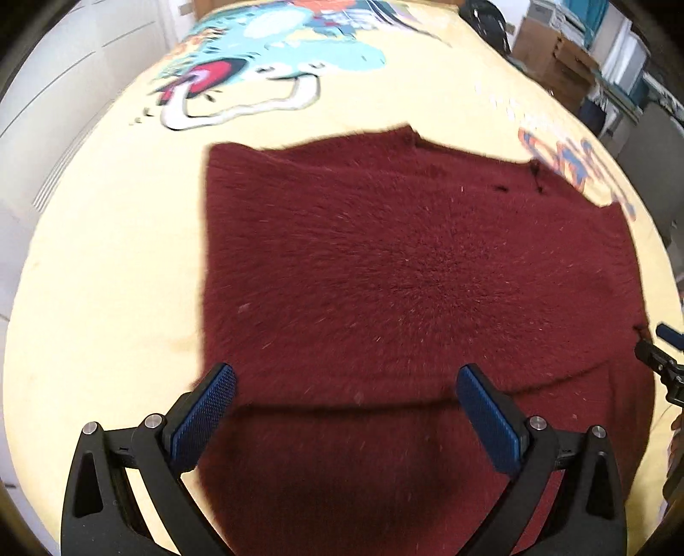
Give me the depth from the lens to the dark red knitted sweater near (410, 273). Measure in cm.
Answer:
16.7
